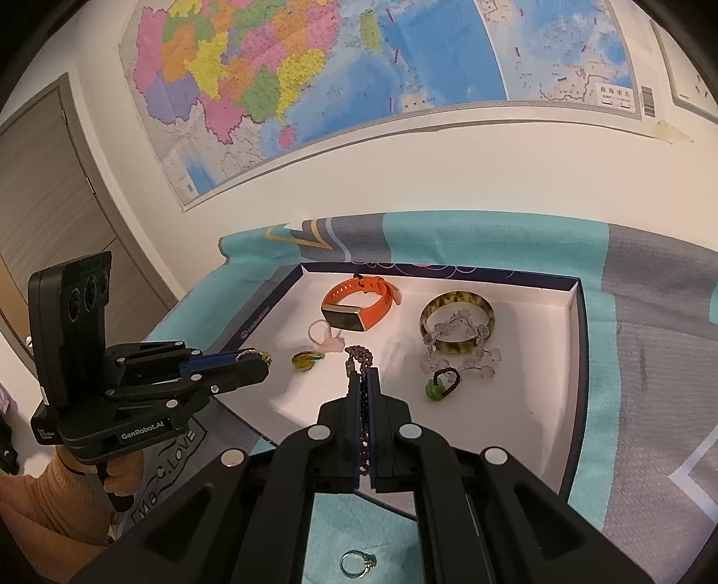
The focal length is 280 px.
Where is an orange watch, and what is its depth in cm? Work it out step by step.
Location: (342, 317)
Edge pixels: (329, 325), (386, 281)
Size in the image = √((386 - 329)² + (325 - 281)²) = 72 px
Actual size ≈ 6.8 cm
Depth = focal length × actual size / size in the image = 280 × 6.8 / 72 = 26.4 cm
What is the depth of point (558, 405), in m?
0.14
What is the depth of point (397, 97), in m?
0.21
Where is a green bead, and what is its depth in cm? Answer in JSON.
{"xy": [435, 390], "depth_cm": 17.0}
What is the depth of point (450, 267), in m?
0.23
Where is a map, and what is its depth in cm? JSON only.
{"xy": [218, 104], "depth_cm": 30.6}
